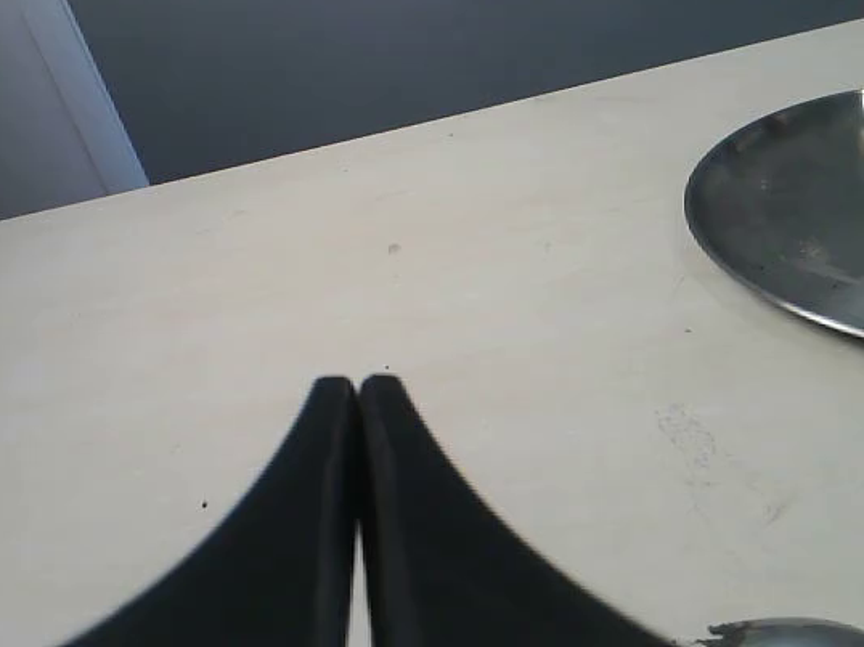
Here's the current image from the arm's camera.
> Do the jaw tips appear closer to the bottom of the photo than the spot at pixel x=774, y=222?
Yes.
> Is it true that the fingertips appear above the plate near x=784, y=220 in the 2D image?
No.
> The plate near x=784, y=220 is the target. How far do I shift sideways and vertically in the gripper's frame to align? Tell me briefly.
Go 24.3 cm to the right and 8.2 cm down.
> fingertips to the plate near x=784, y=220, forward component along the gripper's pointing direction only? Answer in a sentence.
Along where the gripper points, the separation between its tips and the plate near x=784, y=220 is 31.9 cm.
